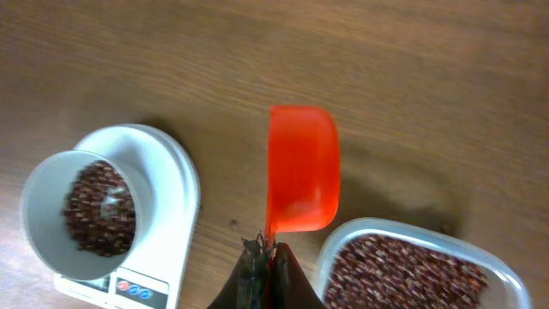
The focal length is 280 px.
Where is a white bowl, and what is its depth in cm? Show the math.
Location: (81, 265)
Opposite edges: (61, 274), (103, 157)
Apparent span = √((103 - 61)² + (274 - 157)²) = 124 px
Physical span ≈ 11.5 cm
Distance = focal length · physical span / apparent span = 280 · 11.5 / 124 = 26.0 cm
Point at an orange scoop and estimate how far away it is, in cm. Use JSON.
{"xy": [304, 145], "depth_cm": 10.1}
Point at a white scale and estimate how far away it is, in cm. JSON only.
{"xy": [141, 286], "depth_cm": 31.5}
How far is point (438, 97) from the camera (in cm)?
28.6
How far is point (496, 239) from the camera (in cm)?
28.0
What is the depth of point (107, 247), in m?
0.284
